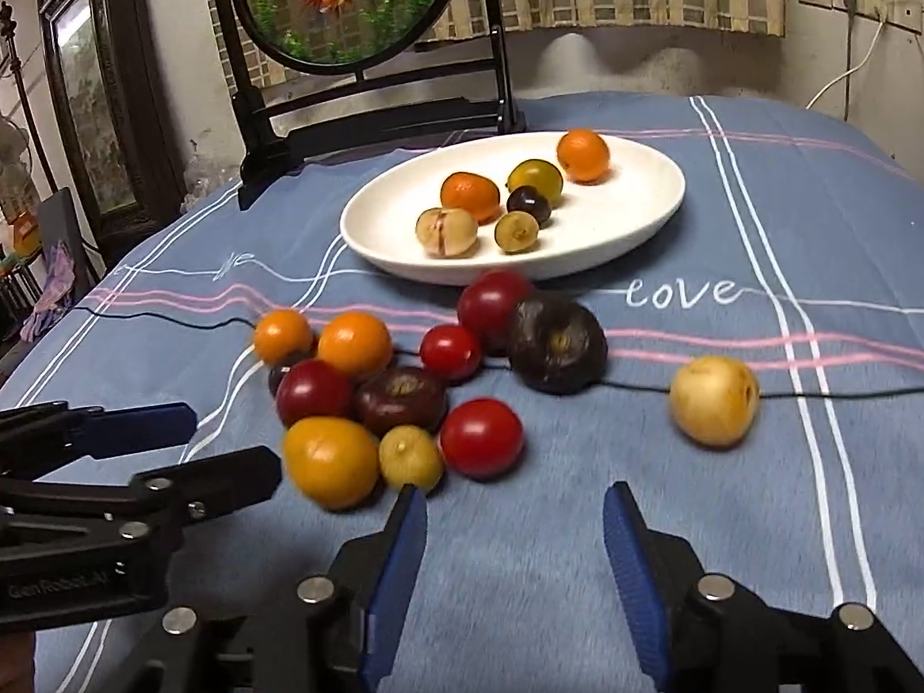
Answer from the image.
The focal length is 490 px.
### Once the image is turned upside down by a half-turn rotation, is the red tomato located at [483, 432] on the left or right of the pale yellow round fruit located at [715, 394]?
right

### If the pale yellow round fruit located at [715, 394] slid into the red tomato located at [483, 432], which way would the red tomato located at [483, 432] get knocked from the camera's view, right or left?
left

